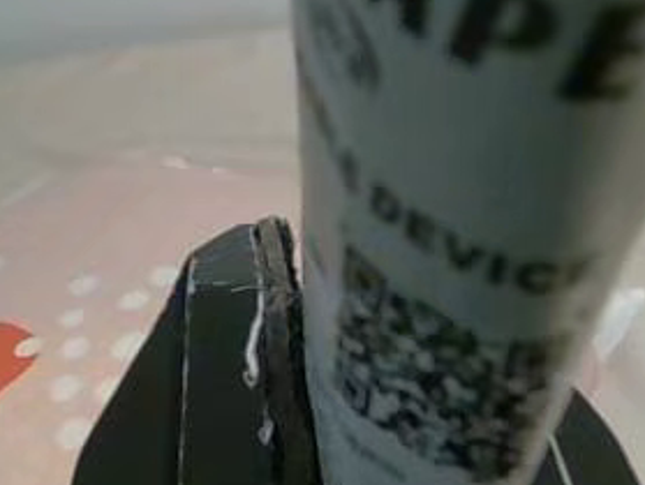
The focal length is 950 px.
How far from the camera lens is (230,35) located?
0.90 meters

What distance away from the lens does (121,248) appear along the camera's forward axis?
447 millimetres

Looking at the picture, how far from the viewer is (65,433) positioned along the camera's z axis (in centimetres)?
35.9

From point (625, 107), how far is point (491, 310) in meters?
0.01

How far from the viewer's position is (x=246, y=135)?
76.9 centimetres

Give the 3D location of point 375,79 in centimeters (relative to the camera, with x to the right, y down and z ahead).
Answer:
(0.3, -0.8, 4.7)

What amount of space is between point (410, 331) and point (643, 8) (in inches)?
0.87

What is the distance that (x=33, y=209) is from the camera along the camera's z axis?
0.49m

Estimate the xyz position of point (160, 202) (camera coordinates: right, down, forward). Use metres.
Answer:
(-0.087, -0.020, 0.486)

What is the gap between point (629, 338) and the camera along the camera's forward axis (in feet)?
1.92

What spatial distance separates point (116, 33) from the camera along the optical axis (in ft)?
2.92

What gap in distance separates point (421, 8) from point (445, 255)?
0.54 inches

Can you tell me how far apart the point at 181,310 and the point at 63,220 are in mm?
418

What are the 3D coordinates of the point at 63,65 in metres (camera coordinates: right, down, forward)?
(-0.258, -0.173, 0.890)

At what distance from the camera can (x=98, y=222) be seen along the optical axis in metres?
0.47

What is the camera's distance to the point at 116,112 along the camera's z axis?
0.81 metres
